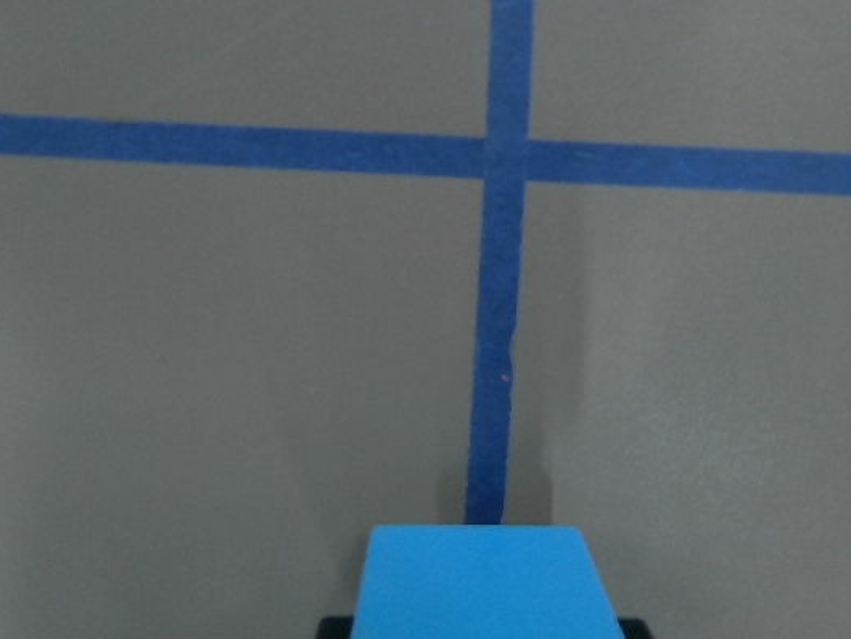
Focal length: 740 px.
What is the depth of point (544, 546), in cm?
16.0
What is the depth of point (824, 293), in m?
0.194
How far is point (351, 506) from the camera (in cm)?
20.9
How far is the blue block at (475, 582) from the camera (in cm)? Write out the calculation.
Real span: about 4.7 cm
Opposite edges: (362, 582), (599, 582)
Span in pixels = 599 - 362 = 237 px
Distance = focal length * real span / span in pixels = 740 * 4.7 / 237 = 14.7 cm
